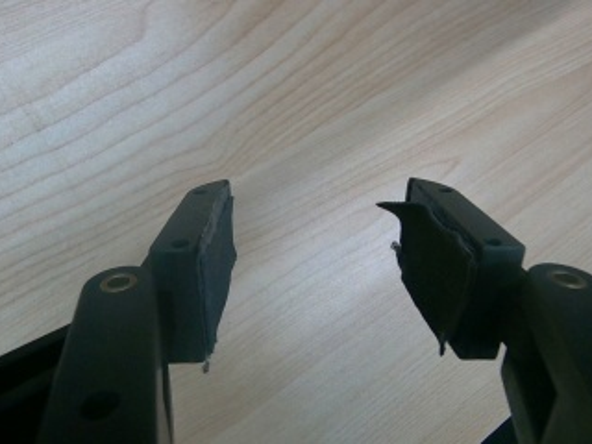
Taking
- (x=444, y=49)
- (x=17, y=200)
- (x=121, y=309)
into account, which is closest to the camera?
(x=121, y=309)

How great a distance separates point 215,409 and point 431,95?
182mm

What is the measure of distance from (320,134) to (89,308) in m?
0.142

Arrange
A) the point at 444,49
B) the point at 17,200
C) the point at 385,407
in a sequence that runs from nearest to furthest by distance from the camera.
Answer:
the point at 17,200
the point at 385,407
the point at 444,49

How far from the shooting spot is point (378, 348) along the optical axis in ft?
0.622

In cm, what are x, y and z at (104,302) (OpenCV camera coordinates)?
(-3.4, 1.4, 7.0)

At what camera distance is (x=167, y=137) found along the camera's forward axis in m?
0.172

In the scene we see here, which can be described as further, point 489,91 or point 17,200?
point 489,91

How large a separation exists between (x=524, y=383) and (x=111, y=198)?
15.5 centimetres

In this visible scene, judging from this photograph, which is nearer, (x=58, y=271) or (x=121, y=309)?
(x=121, y=309)

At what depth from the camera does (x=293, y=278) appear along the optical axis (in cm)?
18.2

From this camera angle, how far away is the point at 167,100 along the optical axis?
17.3 centimetres

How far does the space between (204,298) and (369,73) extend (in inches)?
6.16

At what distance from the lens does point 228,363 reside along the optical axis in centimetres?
17.2

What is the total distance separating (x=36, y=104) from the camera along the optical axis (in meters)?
0.160

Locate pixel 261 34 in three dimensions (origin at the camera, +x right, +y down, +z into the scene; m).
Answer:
(-0.016, -0.088, 0.186)

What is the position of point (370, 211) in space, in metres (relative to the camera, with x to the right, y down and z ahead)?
(0.036, -0.005, 0.193)

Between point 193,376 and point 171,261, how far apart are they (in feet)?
0.355

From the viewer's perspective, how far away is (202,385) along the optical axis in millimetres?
169

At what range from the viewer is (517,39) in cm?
22.2

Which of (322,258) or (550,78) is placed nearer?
(322,258)

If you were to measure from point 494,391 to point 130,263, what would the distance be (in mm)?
187

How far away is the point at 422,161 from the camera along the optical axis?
202 millimetres
